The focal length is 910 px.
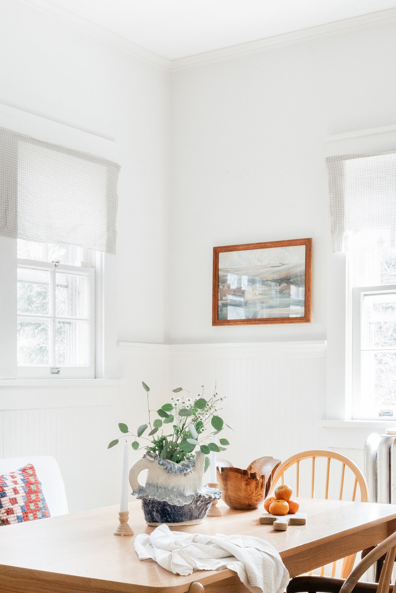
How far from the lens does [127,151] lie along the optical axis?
197 inches

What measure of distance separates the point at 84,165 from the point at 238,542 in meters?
2.84

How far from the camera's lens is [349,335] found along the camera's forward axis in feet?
15.1

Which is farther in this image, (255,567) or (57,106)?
(57,106)

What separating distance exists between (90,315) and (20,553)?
257 cm

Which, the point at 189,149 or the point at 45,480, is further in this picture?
the point at 189,149

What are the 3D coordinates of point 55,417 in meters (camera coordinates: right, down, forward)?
(-0.68, 0.58, 4.35)

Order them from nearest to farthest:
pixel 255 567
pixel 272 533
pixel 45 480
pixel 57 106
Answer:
pixel 255 567
pixel 272 533
pixel 45 480
pixel 57 106

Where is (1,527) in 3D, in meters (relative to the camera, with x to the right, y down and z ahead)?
(-0.57, 0.68, 2.60)

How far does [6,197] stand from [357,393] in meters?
1.95

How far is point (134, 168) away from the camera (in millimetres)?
5068

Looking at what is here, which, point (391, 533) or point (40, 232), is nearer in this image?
point (391, 533)

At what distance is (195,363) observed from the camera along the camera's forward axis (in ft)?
16.7

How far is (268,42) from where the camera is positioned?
5.00m

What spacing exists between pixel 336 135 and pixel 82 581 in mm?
3283

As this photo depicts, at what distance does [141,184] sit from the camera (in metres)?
5.12

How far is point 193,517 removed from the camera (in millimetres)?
2554

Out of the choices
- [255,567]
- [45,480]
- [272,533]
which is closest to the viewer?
[255,567]

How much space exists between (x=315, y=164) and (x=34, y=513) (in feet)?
7.75

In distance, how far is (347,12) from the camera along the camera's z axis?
15.3 feet

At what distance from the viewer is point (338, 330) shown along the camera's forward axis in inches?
182

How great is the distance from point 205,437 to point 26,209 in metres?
1.61

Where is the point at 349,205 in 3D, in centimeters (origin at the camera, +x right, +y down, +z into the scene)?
(75, -44, 465)
